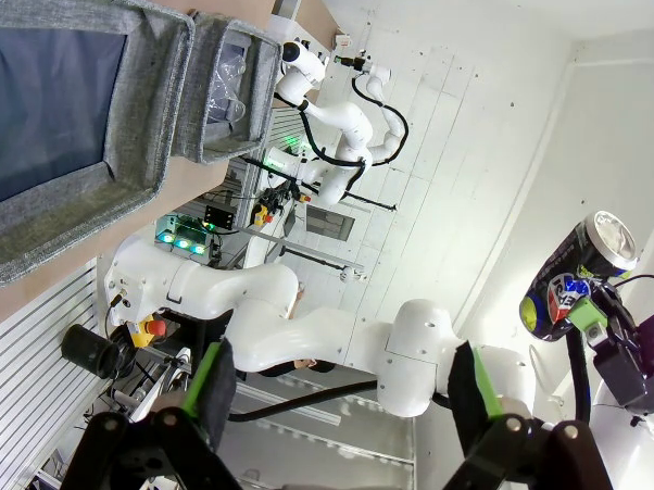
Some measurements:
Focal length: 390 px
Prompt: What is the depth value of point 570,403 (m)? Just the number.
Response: 1.87

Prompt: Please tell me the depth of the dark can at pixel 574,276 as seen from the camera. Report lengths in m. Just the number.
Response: 0.25

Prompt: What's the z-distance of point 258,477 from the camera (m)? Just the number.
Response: 2.89

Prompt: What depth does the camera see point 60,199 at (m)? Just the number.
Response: 0.36

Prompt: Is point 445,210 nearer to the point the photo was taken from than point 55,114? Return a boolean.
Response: False

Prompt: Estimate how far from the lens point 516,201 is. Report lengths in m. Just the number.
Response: 3.42

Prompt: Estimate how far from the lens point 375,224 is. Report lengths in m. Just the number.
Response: 3.77

